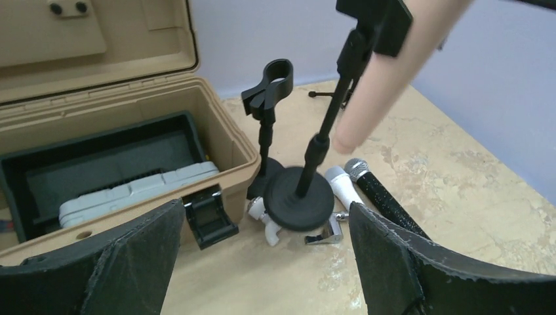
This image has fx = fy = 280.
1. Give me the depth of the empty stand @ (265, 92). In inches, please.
Roughly 15.8 in from the viewpoint.
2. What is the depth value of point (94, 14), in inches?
Point (94, 14) sits about 15.5 in away.
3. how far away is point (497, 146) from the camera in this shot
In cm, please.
Depth: 74.2 cm.
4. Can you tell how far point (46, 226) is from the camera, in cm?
41.2 cm or so.
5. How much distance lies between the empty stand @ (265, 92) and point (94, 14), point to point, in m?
I'd say 0.265 m.
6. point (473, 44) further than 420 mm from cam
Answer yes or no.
Yes.
